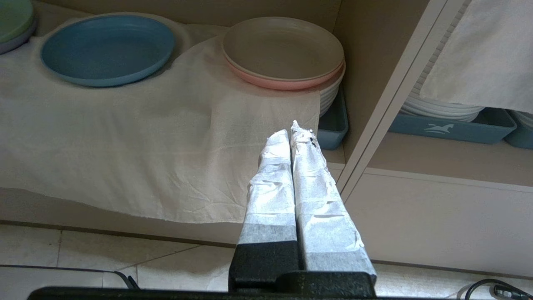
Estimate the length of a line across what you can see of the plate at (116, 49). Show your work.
Actual span ≈ 19.9 cm
Edges: (41, 58), (175, 43)
Span in pixels = √((175 − 41)² + (58 − 43)²) = 135 px
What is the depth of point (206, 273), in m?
0.68
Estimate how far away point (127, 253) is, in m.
0.69
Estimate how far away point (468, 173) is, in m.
0.43
